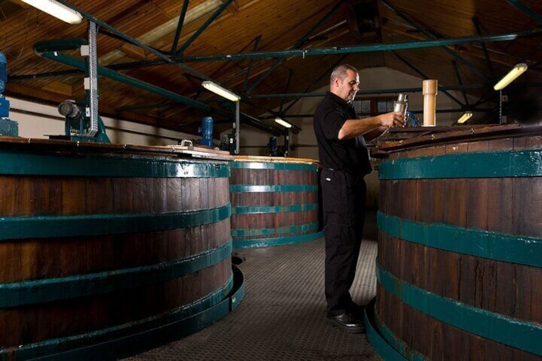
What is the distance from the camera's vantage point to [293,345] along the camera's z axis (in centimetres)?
264

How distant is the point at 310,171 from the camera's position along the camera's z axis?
749 centimetres

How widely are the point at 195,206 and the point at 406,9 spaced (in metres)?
9.51

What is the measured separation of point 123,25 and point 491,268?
738cm

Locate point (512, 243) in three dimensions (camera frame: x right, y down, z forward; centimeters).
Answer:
(92, 24, 149)

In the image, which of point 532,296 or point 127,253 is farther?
point 127,253

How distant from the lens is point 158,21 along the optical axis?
24.7ft

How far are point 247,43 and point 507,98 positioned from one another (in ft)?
24.5

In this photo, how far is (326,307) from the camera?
11.3 feet

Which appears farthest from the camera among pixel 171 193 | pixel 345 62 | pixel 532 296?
pixel 345 62

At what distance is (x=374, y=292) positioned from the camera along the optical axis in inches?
152

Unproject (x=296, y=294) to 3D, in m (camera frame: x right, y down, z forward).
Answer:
(0.25, 1.13, 3.84)

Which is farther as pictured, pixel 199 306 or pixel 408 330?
pixel 199 306

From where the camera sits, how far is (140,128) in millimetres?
12484

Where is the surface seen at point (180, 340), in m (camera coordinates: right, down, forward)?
(-0.63, 1.11, 2.68)

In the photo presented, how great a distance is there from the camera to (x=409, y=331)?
2070 millimetres

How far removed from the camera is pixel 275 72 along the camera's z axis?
13.2m

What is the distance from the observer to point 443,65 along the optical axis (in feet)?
42.1

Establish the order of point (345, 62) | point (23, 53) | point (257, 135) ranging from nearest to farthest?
point (23, 53), point (345, 62), point (257, 135)

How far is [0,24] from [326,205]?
624cm

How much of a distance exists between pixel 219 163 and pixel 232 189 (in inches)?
124

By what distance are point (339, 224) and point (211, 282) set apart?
1105 mm

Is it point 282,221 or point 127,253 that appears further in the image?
point 282,221
